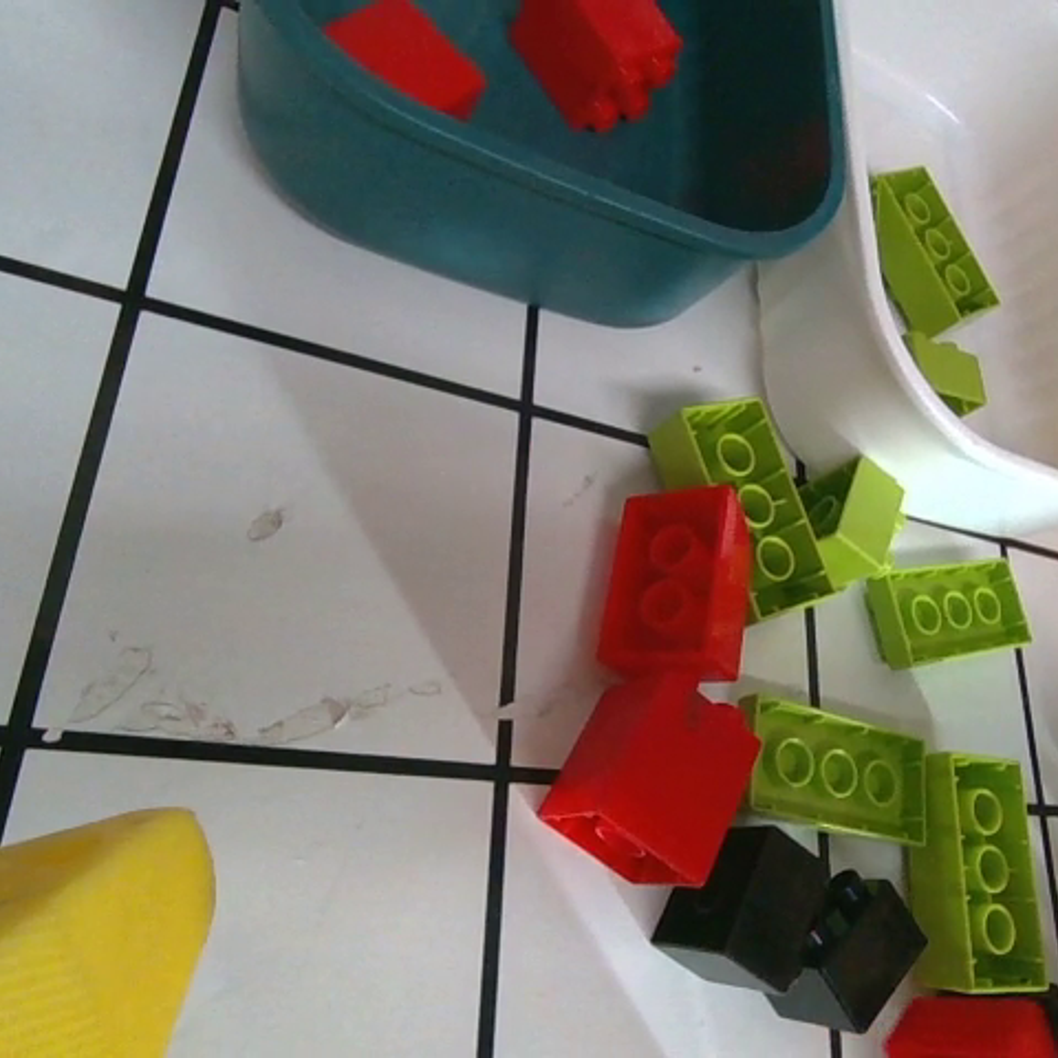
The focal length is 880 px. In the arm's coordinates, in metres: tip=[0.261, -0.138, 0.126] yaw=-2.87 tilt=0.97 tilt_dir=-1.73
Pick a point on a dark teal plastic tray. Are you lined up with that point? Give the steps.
Dark teal plastic tray: pixel (618, 225)
Spot straight below the gripper: (353, 870)
Error right in the picture: about 0.030 m
Error up in the picture: about 0.142 m
Picture right, in the arm's axes = (cos(yaw), sin(yaw)) = (cos(-2.87), sin(-2.87)) = (-0.963, -0.268)
Picture up, in the arm's axes = (-sin(yaw), cos(yaw)) = (0.268, -0.963)
Move = error right * picture right + error up * picture up = 0.030 * (-0.963, -0.268) + 0.142 * (0.268, -0.963) = (0.009, -0.145) m
Goal = tip + move = (0.261, -0.138) + (0.009, -0.145) = (0.270, -0.283) m
Distance to move = sqrt(0.009^2 + (-0.145)^2) = 0.145 m
Lined up (within 0.02 m)? 0.145 >= 0.02, so no
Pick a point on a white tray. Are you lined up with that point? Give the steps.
White tray: pixel (990, 93)
Spot straight below the gripper: (353, 870)
Error right in the picture: about 0.237 m
Error up in the picture: about 0.329 m
Picture right, in the arm's axes = (cos(yaw), sin(yaw)) = (cos(-2.87), sin(-2.87)) = (-0.963, -0.268)
Picture up, in the arm's axes = (-sin(yaw), cos(yaw)) = (0.268, -0.963)
Move = error right * picture right + error up * picture up = 0.237 * (-0.963, -0.268) + 0.329 * (0.268, -0.963) = (-0.140, -0.380) m
Goal = tip + move = (0.261, -0.138) + (-0.140, -0.380) = (0.121, -0.518) m
Distance to move = sqrt((-0.140)^2 + (-0.380)^2) = 0.405 m
Lined up (within 0.02 m)? 0.405 >= 0.02, so no
